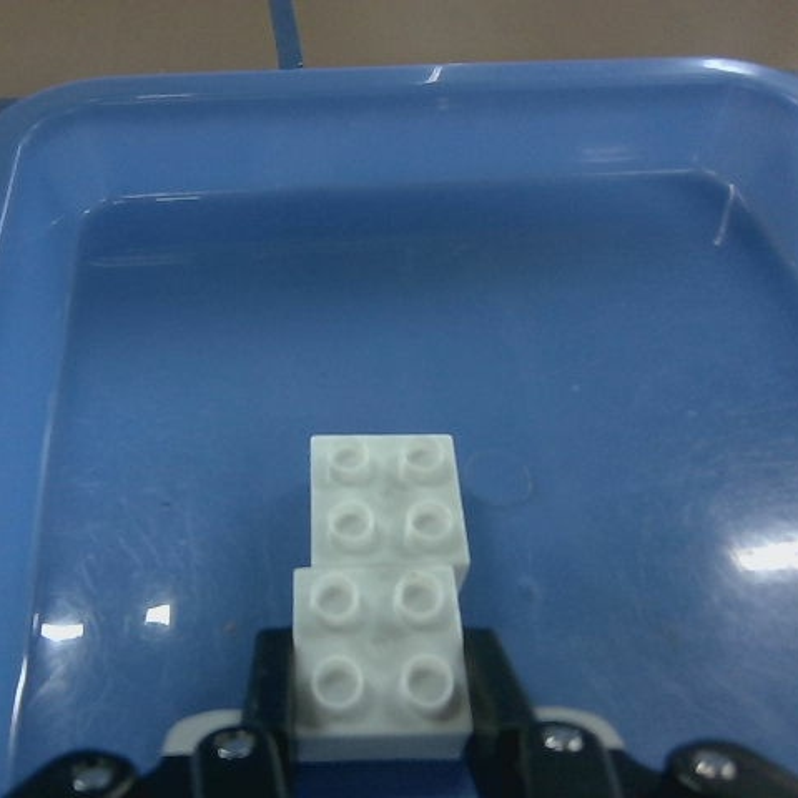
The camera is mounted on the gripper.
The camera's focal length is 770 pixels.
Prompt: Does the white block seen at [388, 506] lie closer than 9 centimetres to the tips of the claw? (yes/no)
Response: yes

